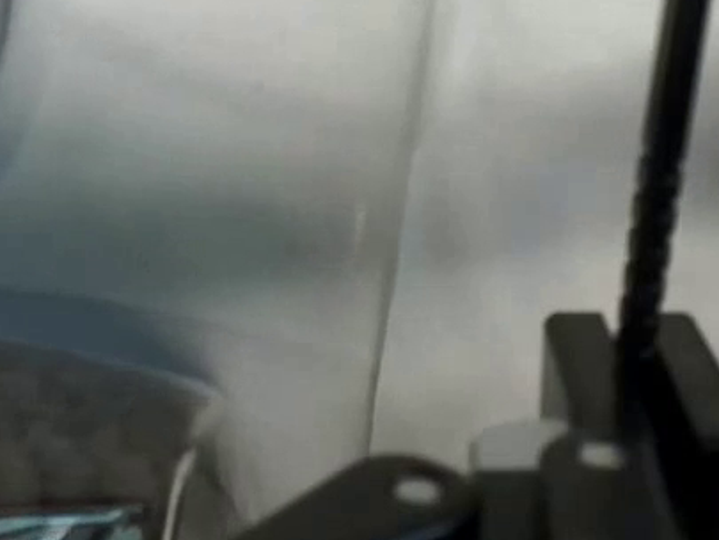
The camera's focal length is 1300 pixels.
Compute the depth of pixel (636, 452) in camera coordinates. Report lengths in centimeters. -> The camera is 13 cm from pixel (636, 452).
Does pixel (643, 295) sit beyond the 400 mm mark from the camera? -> No.
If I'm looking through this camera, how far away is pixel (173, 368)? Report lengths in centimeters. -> Roughly 26 cm.
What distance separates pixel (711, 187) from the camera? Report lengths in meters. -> Looks like 0.22 m.
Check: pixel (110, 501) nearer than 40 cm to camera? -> Yes.
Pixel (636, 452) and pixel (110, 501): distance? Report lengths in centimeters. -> Roughly 8 cm in a straight line.
